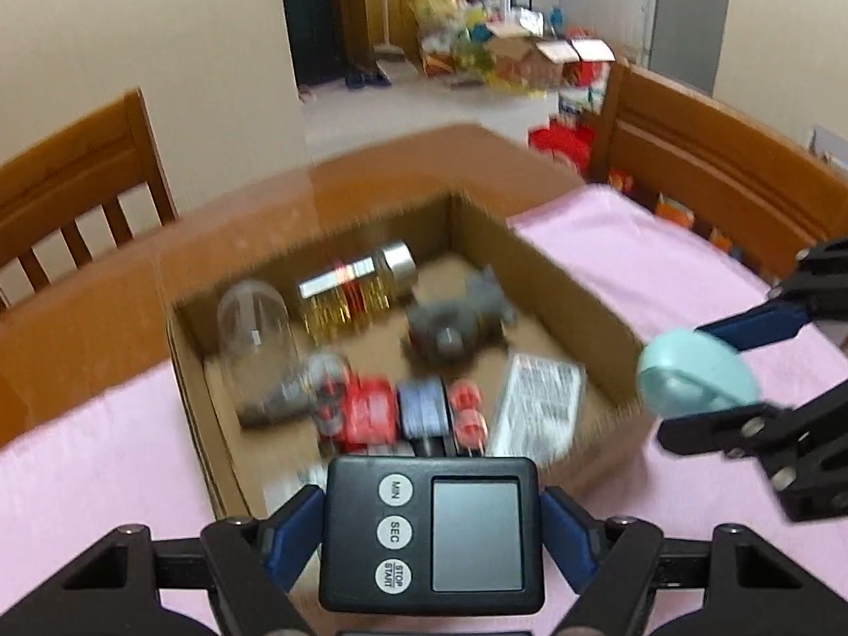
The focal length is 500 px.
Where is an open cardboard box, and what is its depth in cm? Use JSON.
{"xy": [547, 275], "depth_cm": 33.8}
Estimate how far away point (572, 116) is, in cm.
167.0
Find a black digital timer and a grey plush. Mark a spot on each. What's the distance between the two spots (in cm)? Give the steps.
Black digital timer: pixel (431, 535), depth ≈ 13.2 cm
Grey plush: pixel (457, 322), depth ≈ 32.3 cm
Difference in the image plane ≈ 8.0 cm
Depth difference = 32.3 − 13.2 = 19.1 cm
Distance = √(difference in the image plane² + depth difference²) = √(8.0² + 19.1²) = 20.7 cm
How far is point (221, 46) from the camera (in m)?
1.507
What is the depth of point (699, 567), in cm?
8.5
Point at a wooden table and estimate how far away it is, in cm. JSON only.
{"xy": [306, 194], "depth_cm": 55.2}
